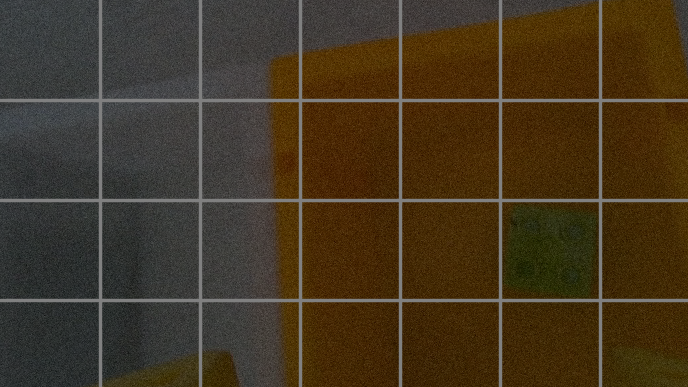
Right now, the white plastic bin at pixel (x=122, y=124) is 6 inches from the gripper tips.
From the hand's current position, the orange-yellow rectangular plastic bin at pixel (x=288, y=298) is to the left.
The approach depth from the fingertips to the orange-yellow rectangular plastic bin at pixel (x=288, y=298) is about 2 inches.
